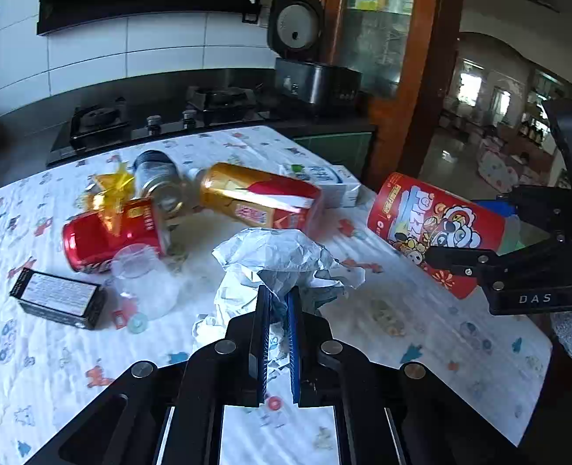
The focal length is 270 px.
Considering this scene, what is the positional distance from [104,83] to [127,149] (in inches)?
22.00

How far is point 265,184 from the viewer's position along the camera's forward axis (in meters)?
0.297

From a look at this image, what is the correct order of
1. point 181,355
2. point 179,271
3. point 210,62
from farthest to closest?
point 210,62, point 179,271, point 181,355

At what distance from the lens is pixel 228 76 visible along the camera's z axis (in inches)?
40.11

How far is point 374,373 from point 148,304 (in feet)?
0.727

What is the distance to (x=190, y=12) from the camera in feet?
2.444

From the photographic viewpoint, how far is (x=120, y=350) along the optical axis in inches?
7.22

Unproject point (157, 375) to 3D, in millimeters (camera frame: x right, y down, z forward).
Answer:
(-36, 41, 63)

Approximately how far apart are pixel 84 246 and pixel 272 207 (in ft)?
0.652

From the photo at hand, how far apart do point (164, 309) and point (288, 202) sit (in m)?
0.164

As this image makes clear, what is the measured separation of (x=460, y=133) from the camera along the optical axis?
14.700 ft

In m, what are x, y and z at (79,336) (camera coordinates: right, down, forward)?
(-0.188, 0.097, 0.180)

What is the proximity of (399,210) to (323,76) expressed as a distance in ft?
2.524

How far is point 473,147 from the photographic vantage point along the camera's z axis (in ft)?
13.595

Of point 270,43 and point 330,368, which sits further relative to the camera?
point 270,43

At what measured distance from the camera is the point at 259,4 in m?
0.825

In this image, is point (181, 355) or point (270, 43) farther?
point (270, 43)

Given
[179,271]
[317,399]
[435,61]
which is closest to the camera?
[317,399]

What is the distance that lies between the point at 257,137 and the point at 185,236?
368mm

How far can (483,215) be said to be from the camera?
0.142 metres

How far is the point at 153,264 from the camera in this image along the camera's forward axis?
21.0 centimetres

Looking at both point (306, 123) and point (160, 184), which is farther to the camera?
point (306, 123)

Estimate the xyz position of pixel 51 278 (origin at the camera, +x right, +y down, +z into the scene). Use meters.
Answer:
(-0.242, 0.050, 0.198)
